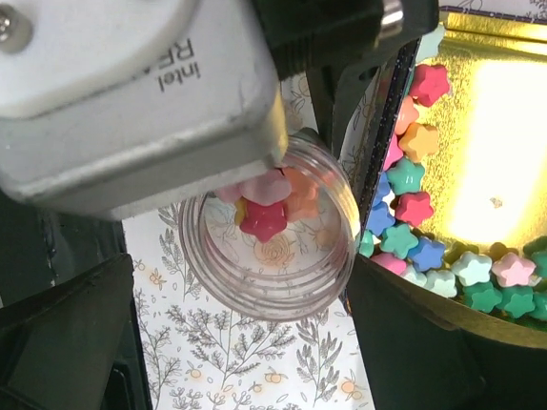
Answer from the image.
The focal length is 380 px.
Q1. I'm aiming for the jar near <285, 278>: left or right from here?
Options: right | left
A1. right

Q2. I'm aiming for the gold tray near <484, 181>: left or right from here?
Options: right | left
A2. right

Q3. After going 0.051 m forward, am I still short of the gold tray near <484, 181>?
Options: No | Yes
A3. Yes

